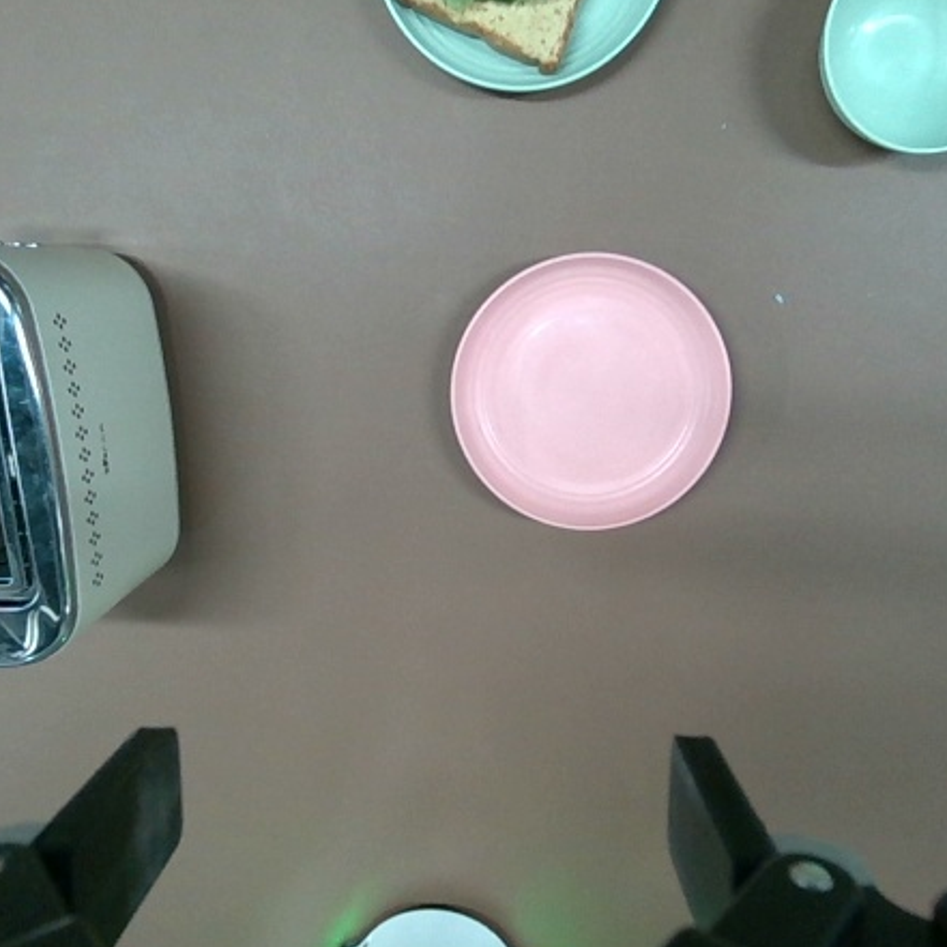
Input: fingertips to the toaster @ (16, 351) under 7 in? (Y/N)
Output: N
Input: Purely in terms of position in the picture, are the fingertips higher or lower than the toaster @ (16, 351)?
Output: lower
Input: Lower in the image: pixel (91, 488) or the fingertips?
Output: the fingertips
